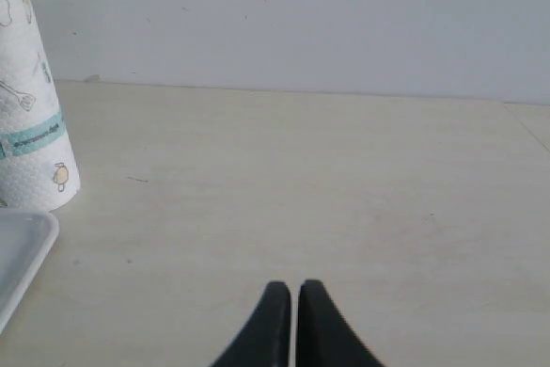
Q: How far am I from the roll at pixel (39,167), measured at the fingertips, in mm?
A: 352 mm
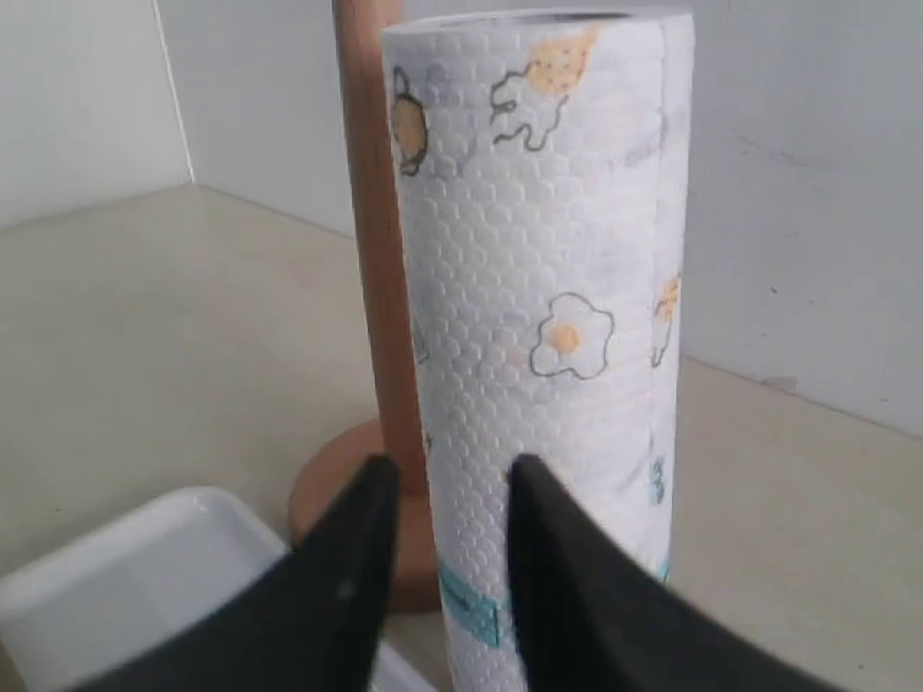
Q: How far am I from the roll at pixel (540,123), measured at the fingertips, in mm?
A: 82 mm
